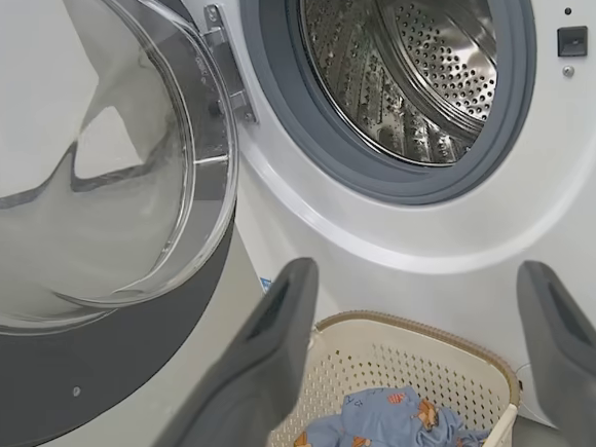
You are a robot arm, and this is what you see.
Q: What is the depth value of point (x=374, y=425)? Tell me briefly.
A: 50.1 cm.
Q: What's the camera depth reading for point (x=276, y=187)? Tell me briefly.
A: Maybe 63.7 cm.
Q: Which one is more distant from the lens: point (x=506, y=78) or point (x=420, y=257)? Tell me briefly.
A: Point (x=420, y=257) is the farther one.
Q: Could you estimate how far point (x=375, y=381) is from the camera? Tell me briefly.
A: Estimated at 66.0 cm.
Q: How far apart, point to point, are point (x=374, y=425) and point (x=268, y=255)? Tell me briefly.
A: 29.4 cm or so.
Q: What's the distance from my viewpoint to point (x=474, y=419)? Tell me briefly.
A: Maybe 55.9 cm.
